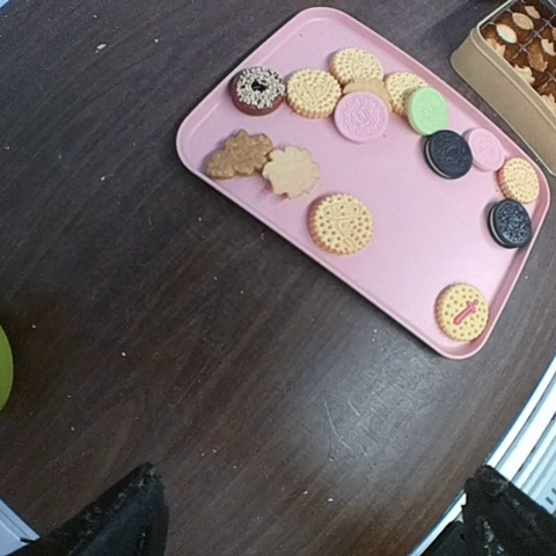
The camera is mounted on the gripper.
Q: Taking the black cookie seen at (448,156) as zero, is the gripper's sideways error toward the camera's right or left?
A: Left.
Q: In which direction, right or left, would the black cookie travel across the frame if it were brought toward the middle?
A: Left.
